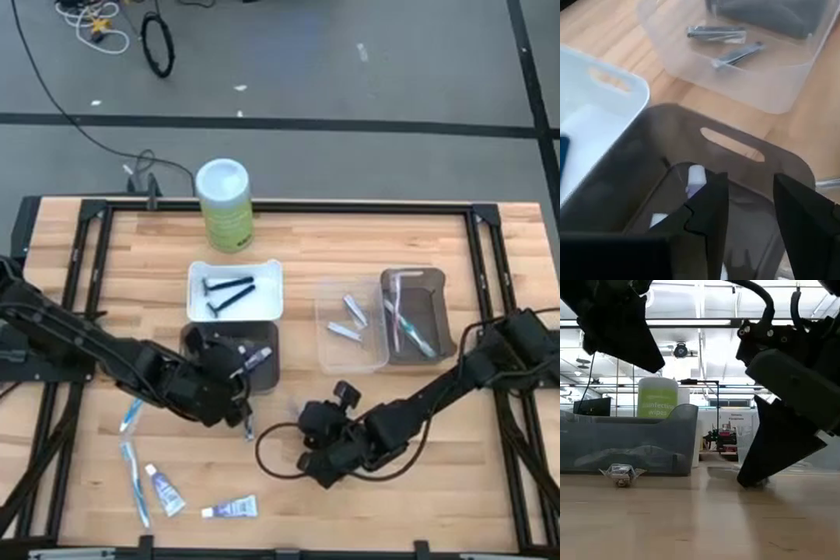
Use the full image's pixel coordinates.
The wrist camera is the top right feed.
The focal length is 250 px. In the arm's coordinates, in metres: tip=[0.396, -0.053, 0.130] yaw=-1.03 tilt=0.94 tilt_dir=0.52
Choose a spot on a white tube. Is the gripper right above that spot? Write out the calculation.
White tube: at (695, 178)
Where the gripper would land: (737, 248)
Gap right in the picture ~ -0.039 m
Gap up in the picture ~ 0.056 m
Picture right, in the arm's axes = (cos(yaw), sin(yaw)) = (cos(-1.03), sin(-1.03)) = (0.515, -0.857)
Picture up, in the arm's axes = (-sin(yaw), cos(yaw)) = (0.857, 0.515)
Move = gap right * picture right + gap up * picture up = -0.039 * (0.515, -0.857) + 0.056 * (0.857, 0.515) = (0.028, 0.062) m
New position = tip + move = (0.396, -0.053) + (0.028, 0.062) = (0.424, 0.009) m
Distance to move = sqrt(0.028**2 + 0.062**2) = 0.068 m
Lined up (within 0.02 m)? 0.068 >= 0.02, so no
